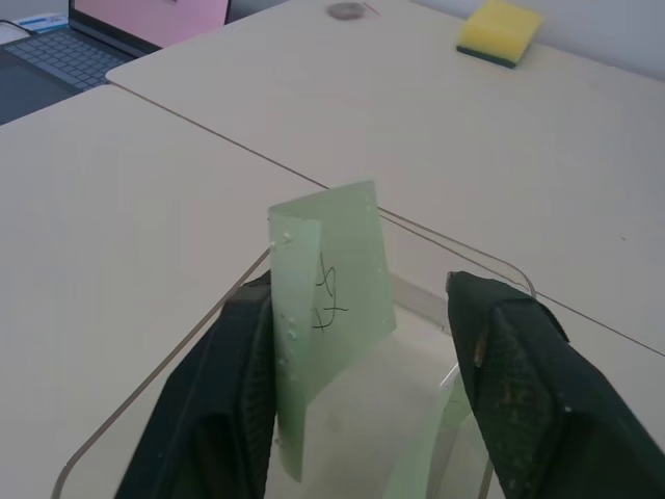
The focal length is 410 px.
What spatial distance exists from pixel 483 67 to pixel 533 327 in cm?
46.6

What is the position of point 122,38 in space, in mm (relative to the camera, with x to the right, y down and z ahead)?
(-339, -346, 652)

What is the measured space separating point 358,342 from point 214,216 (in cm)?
15.6

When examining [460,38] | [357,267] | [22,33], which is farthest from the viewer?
[22,33]

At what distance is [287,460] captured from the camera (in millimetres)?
78

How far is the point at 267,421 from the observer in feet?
0.23

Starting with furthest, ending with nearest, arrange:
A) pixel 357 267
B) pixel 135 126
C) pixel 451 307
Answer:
pixel 135 126, pixel 357 267, pixel 451 307

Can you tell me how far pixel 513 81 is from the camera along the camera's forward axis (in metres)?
0.44

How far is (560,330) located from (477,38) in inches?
18.67

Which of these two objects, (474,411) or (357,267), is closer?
(474,411)

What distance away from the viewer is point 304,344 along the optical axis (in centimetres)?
7.2

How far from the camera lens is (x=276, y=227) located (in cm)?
7.3

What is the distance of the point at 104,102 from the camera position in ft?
1.04

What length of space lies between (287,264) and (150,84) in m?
0.34

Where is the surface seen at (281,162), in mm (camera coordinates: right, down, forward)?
(-36, -64, 291)

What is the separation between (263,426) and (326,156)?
0.26 meters

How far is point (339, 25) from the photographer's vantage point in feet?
1.60

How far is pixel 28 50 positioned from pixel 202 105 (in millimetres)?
504

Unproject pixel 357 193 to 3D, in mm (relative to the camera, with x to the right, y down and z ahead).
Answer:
(7, -17, 116)

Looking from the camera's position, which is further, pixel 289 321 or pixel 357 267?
pixel 357 267

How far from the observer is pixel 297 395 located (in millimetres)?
74

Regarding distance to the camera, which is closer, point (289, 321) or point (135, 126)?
point (289, 321)

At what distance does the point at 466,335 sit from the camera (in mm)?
84
